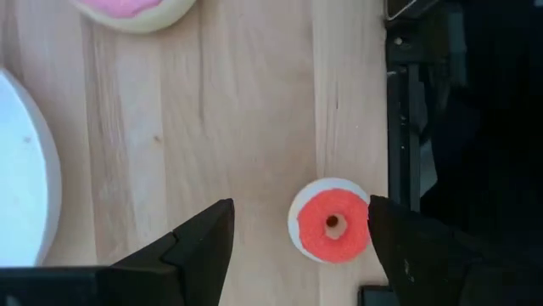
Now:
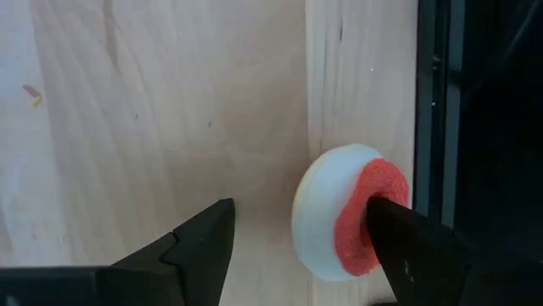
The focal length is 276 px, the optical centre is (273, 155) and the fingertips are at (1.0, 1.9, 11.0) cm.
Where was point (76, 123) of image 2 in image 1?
[179, 157]
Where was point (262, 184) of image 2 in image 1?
[284, 196]
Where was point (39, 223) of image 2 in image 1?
[152, 216]
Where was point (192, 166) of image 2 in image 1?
[243, 183]
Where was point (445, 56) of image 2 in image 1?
[408, 116]
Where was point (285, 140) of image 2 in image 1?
[300, 170]
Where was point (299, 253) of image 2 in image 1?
[295, 244]
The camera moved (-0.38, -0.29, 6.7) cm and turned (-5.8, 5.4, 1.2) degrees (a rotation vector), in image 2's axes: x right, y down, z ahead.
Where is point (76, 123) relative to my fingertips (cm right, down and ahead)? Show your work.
In image 1: (179, 157)
Lens distortion: small
Without the rotation = (179, 157) rotated by (5.8, -5.4, -1.2) degrees = (148, 131)
Shift in x = 148 - 76 = 72 px
Pixels from centre = 148 - 273 = -125 px
Depth = (focal length * move right - pixels from centre * move ahead) / shift = (276 * (-0.38) - (-125) * 6.7) / 72 = (-104.88 - (-837.5)) / 72 = 732.62 / 72 = 10.2 cm
Right of the camera = (x - centre x) * depth / focal length = (76 - 273) * 10.2 / 276 = -7.3 cm
Down from the camera = (y - centre y) * depth / focal length = (123 - 155) * 10.2 / 276 = -1.2 cm
From the fingertips = (right, down, depth) - fingertips = (-7.3, -1.2, 10.2) - (1.0, 1.9, 11.0) = (-8.3, -3.1, -0.8) cm
Would the fingertips close on that exact spot? no
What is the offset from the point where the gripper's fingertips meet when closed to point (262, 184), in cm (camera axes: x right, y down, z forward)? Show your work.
In image 1: (284, 196)
Lens distortion: small
Without the rotation = (284, 196) rotated by (5.8, -5.4, -1.2) degrees = (259, 168)
Shift in y = 168 - 184 = -16 px
Pixels from centre = 168 - 155 = 13 px
Depth = (focal length * move down - pixels from centre * move ahead) / shift = (276 * (-0.29) - 13 * 6.7) / (-16) = (-80.04 - 87.1) / (-16) = -167.14 / (-16) = 10.4 cm
Right of the camera = (x - centre x) * depth / focal length = (262 - 273) * 10.4 / 276 = -0.4 cm
Down from the camera = (y - centre y) * depth / focal length = (184 - 155) * 10.4 / 276 = 1.1 cm
From the fingertips = (right, down, depth) - fingertips = (-0.4, 1.1, 10.4) - (1.0, 1.9, 11.0) = (-1.4, -0.8, -0.6) cm
Would the fingertips close on that exact spot? yes
